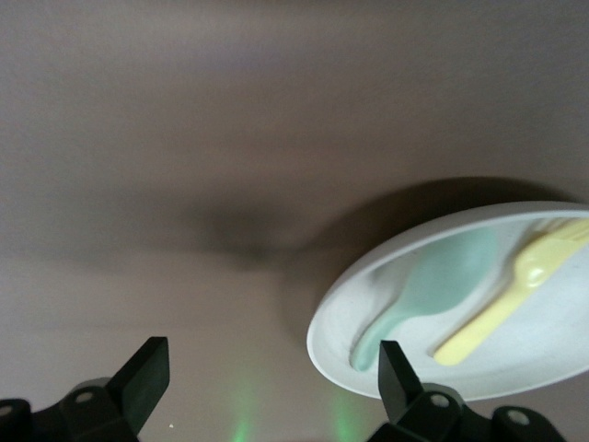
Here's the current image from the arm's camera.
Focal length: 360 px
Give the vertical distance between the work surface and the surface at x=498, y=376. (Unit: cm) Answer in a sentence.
It's 1.5 cm up.
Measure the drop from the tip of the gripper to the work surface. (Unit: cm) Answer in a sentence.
I'd estimate 5.3 cm.
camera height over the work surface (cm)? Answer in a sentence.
The camera is at 13.1 cm.
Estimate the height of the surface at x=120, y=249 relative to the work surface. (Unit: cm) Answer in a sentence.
Its height is 0.0 cm.
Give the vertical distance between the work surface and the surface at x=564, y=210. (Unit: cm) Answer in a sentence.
Its height is 1.7 cm.
